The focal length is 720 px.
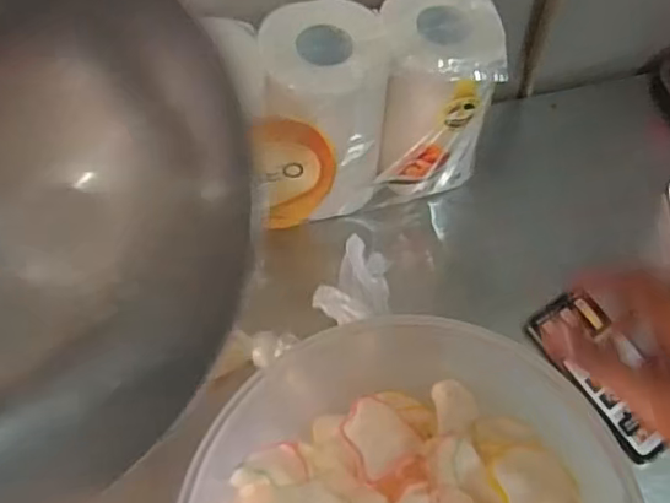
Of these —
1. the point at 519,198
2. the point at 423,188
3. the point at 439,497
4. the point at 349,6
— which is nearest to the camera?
the point at 439,497

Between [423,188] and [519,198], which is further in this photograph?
[519,198]

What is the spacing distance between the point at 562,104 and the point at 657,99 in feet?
0.436

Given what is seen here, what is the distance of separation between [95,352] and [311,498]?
0.150 m

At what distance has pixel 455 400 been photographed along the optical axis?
1.644 feet

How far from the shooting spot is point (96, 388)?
432 millimetres

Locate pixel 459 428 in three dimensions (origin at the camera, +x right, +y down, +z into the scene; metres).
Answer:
(0.086, 0.120, 0.494)

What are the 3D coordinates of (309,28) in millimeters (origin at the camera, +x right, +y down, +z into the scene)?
(-21, -194, 614)

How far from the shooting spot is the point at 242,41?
60.2 cm

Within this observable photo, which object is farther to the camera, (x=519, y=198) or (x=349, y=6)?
(x=519, y=198)

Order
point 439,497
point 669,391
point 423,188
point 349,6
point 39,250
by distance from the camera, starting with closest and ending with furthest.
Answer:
point 669,391 < point 39,250 < point 439,497 < point 349,6 < point 423,188

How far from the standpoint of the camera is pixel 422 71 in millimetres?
576

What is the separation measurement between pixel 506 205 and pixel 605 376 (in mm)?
515

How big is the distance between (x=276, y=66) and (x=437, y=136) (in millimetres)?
166

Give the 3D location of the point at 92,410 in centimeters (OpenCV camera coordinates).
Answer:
(-13.7, 8.9, 42.9)

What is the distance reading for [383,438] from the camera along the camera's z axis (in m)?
0.514

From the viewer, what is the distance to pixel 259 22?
0.614 metres

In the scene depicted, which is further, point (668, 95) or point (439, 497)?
point (668, 95)

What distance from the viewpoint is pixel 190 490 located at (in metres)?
0.423

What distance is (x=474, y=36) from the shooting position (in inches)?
23.84

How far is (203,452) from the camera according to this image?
431 millimetres

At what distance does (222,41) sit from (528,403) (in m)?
0.377
